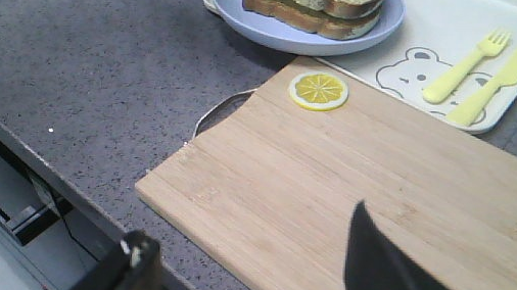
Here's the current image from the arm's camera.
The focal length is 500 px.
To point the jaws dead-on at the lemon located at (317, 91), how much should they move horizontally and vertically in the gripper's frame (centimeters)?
7.0 right; 7.1 down
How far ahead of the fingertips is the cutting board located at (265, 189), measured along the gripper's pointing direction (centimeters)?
27.2
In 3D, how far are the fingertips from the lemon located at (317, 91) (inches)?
15.4
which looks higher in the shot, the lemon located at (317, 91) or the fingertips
the lemon located at (317, 91)
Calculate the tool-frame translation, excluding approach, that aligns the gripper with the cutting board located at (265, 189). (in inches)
0.6 right; 4.9 down
